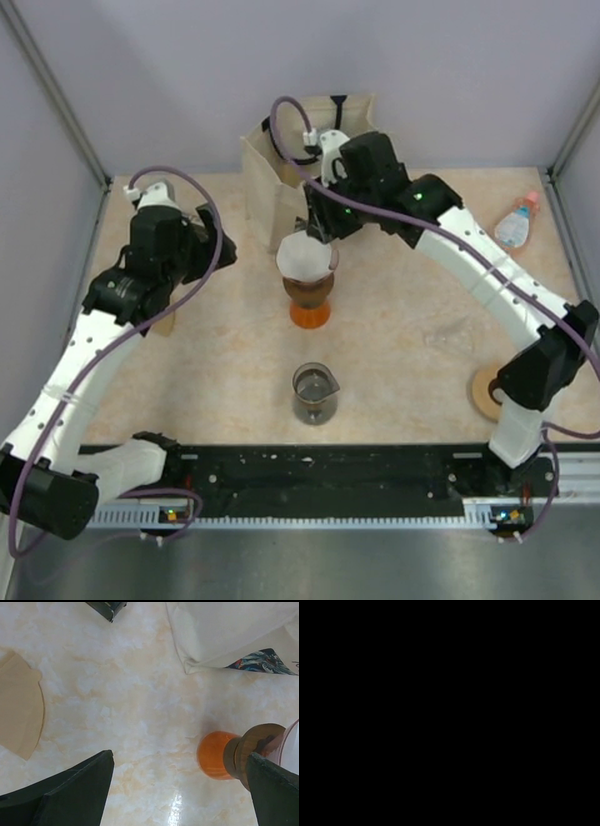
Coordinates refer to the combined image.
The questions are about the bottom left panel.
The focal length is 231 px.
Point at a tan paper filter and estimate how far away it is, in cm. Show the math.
Pixel: (12, 708)
Edges: (15, 651), (15, 753)
Size in the image = 753 - 651 = 102 px
Real size ~ 14.8 cm
Distance = focal length * real size / size in the image = 231 * 14.8 / 102 = 33.5 cm
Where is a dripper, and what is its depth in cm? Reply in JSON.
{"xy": [291, 735], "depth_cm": 22.1}
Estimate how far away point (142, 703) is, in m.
0.392
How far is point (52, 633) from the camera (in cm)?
35.1
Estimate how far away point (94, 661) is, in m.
0.370
